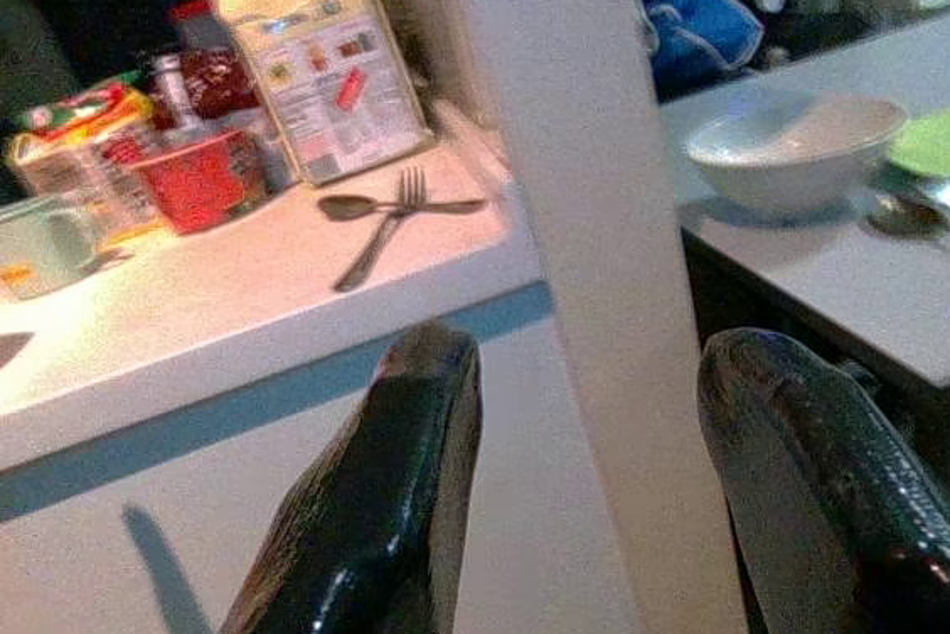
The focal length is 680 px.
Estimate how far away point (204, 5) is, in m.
0.766
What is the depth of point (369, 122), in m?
0.682
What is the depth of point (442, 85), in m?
0.675
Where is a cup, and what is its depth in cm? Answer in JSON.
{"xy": [51, 236], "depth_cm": 61.4}
